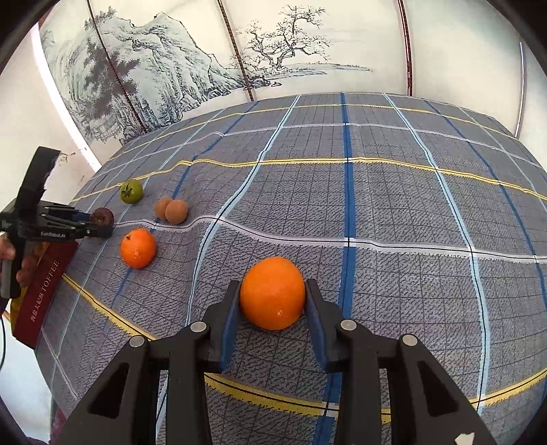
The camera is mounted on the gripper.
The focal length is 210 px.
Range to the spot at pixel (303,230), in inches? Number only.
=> 6.3
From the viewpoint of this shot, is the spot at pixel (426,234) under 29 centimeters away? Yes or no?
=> Yes
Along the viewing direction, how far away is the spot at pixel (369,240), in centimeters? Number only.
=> 13.9
